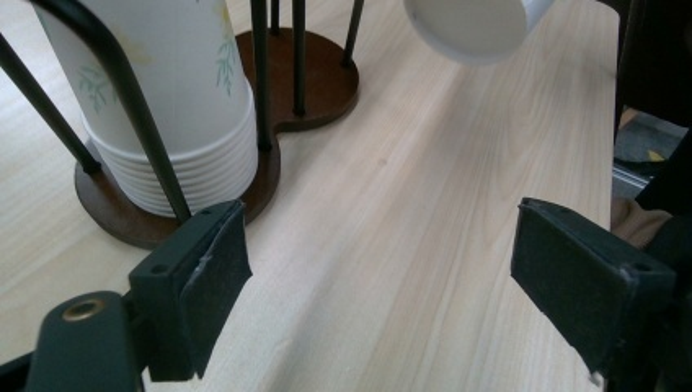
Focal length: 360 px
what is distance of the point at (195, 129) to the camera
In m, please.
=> 0.139 metres
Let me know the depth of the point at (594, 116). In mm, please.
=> 294 millimetres
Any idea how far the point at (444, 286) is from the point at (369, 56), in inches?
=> 7.9 inches
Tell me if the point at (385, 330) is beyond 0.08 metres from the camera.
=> yes
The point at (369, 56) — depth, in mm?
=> 298 millimetres
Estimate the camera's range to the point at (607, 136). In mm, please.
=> 281 millimetres
